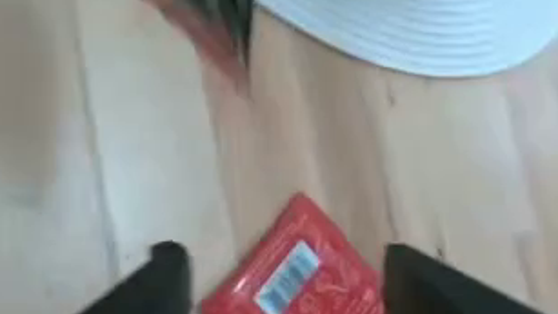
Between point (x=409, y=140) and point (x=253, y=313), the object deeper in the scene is point (x=409, y=140).
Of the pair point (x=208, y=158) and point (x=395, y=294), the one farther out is point (x=208, y=158).
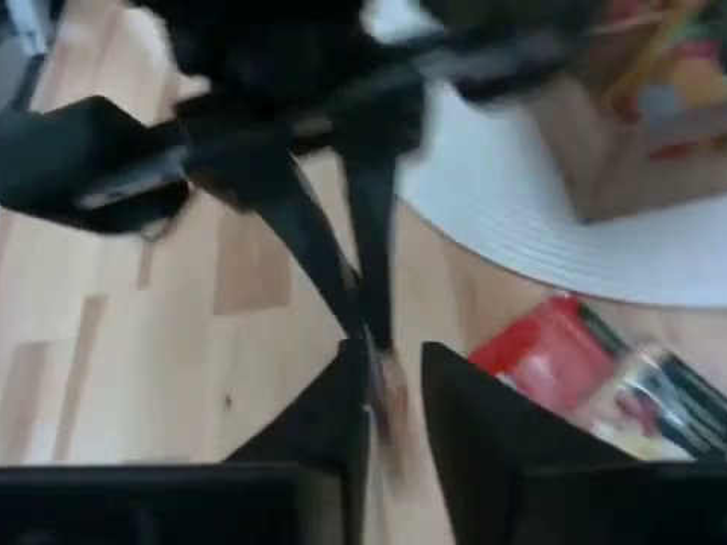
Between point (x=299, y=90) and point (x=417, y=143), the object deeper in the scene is point (x=417, y=143).
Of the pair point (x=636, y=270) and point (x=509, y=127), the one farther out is point (x=509, y=127).
